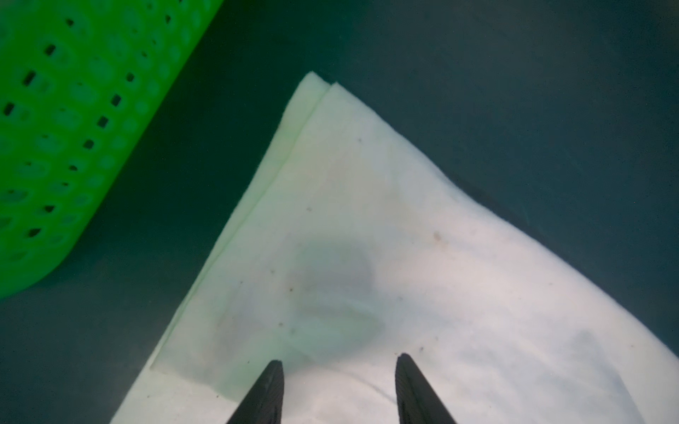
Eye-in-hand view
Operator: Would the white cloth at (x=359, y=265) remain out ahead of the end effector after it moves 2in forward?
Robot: no
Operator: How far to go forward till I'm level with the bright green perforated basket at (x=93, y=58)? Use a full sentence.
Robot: Moving straight along its axis, the tool tip reaches the level of the bright green perforated basket at (x=93, y=58) after 0.7in.
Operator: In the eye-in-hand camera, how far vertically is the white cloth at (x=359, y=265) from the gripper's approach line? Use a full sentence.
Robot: In the gripper's frame, the white cloth at (x=359, y=265)'s up/down displacement from the approach line is 0.6in up.
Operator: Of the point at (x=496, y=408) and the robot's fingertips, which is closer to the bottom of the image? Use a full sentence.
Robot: The point at (x=496, y=408) is nearer the bottom of the image than the robot's fingertips.
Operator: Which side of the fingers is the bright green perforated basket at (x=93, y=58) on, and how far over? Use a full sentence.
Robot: To be in line with the bright green perforated basket at (x=93, y=58), the fingertips should slide 2.6in left.
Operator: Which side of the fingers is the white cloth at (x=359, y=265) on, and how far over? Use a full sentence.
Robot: Centering the tool tip on the white cloth at (x=359, y=265) calls for a sideways translation of 0.5in right.
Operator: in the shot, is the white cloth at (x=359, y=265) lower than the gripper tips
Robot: No.
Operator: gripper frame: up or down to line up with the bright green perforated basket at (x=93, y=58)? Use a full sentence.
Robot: In the gripper's own frame, pointing straight at the bright green perforated basket at (x=93, y=58) requires the gripper to move up.
